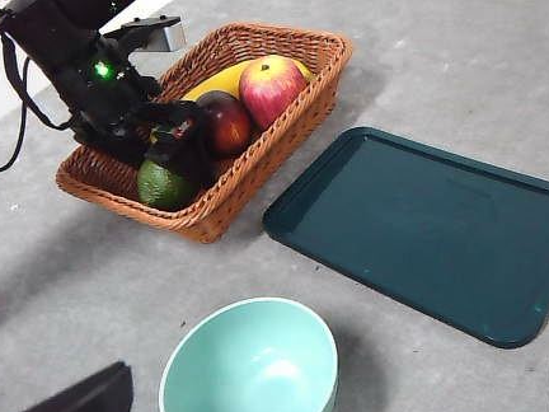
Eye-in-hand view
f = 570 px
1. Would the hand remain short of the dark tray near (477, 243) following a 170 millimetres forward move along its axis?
yes
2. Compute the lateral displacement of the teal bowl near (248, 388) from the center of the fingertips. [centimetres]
Roughly 6.9 centimetres left for the teal bowl near (248, 388).
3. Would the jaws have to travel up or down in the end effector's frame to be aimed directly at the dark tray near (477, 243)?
For pointing at the dark tray near (477, 243), the required vertical shift in the tool frame is down.
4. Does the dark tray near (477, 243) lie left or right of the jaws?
It's right for the dark tray near (477, 243).
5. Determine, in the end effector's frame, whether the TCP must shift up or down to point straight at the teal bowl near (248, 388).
For pointing at the teal bowl near (248, 388), the required vertical shift in gripper coordinates is down.
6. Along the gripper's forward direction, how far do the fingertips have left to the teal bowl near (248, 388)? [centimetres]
Around 25.0 centimetres to go.
